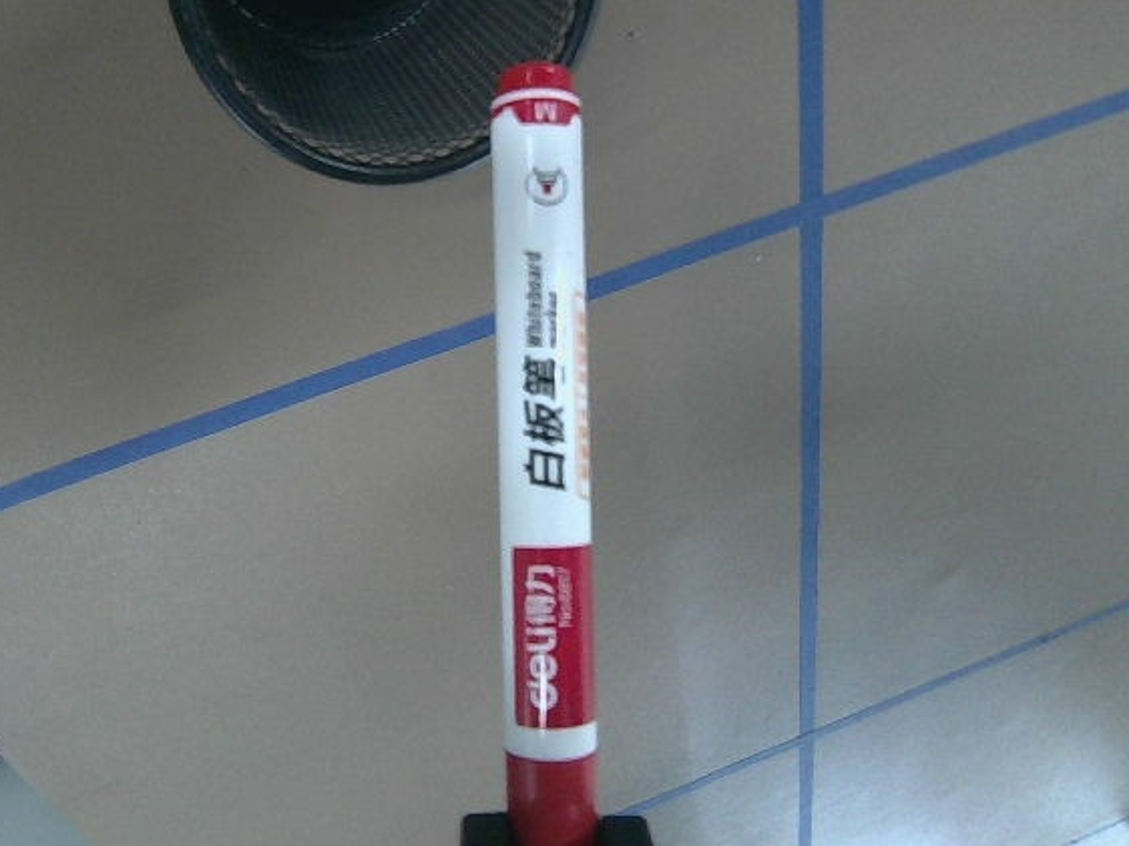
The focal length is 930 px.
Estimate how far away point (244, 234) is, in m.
0.326
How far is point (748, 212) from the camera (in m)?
0.376
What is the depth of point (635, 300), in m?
0.386
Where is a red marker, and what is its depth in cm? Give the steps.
Position in the image: (547, 539)
Edges: (498, 455), (589, 453)
Span in pixels = sqrt((589 - 498)^2 + (455 - 453)^2) = 91 px
True span: about 1.4 cm
Distance from the camera = focal length * true span / span in pixels = 930 * 1.4 / 91 = 14.3 cm
